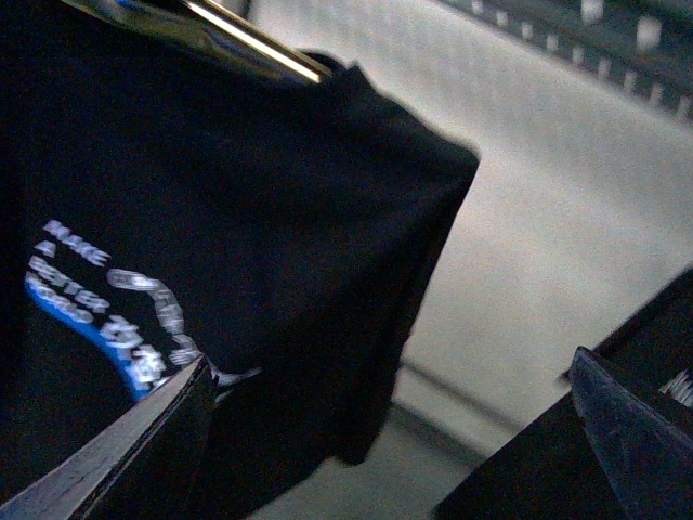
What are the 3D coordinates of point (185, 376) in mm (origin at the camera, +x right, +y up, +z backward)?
(-34, -23, -89)

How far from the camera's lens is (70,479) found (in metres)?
0.065

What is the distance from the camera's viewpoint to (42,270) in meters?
0.343

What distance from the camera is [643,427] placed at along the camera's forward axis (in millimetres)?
79

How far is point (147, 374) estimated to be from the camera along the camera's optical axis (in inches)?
13.03

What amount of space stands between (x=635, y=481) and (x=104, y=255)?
351 mm

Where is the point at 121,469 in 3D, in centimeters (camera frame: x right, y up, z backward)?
(-3.5, -3.2, -6.7)

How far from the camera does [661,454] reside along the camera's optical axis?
0.075 m

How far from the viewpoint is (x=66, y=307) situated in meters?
0.343

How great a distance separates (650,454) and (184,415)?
0.287ft

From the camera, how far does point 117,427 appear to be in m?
0.073

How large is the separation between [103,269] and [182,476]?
0.296 meters

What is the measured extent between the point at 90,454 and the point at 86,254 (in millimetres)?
313

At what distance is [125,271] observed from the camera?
327 millimetres

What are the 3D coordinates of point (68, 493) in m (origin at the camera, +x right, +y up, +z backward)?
(-0.040, -0.033, -0.062)

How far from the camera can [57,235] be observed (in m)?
0.337
